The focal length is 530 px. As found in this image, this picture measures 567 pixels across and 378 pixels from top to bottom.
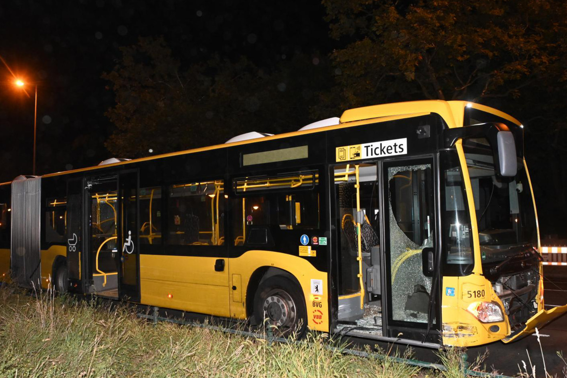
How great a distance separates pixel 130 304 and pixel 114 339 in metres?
5.06

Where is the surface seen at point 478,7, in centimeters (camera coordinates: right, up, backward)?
(538, 502, -1474)

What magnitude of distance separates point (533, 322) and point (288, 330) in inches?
128

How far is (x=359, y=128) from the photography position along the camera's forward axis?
23.6 ft

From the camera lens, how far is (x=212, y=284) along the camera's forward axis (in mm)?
8859

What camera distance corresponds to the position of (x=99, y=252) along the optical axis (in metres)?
11.8

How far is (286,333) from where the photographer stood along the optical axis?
7.80 metres

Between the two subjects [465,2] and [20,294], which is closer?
[20,294]

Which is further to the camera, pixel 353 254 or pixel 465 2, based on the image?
pixel 465 2

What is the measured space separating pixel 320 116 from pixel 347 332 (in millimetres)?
12049

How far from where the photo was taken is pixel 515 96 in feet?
55.4

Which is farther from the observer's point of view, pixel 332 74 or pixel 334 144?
pixel 332 74

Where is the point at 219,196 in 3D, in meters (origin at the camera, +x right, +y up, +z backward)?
(-1.07, -0.13, -8.88)

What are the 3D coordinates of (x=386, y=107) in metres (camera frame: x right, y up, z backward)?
(1.38, 1.08, -7.14)

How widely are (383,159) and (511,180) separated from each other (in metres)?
1.90

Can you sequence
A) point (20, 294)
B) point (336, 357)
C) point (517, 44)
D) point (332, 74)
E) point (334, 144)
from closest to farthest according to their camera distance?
point (336, 357)
point (334, 144)
point (20, 294)
point (517, 44)
point (332, 74)

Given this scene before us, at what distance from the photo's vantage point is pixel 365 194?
8672 mm

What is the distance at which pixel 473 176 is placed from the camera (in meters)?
6.55

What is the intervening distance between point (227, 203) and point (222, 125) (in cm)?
1592

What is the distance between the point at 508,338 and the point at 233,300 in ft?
13.6

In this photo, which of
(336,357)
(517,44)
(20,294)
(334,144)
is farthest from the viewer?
(517,44)

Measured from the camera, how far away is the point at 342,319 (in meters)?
7.40

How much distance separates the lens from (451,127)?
6332mm
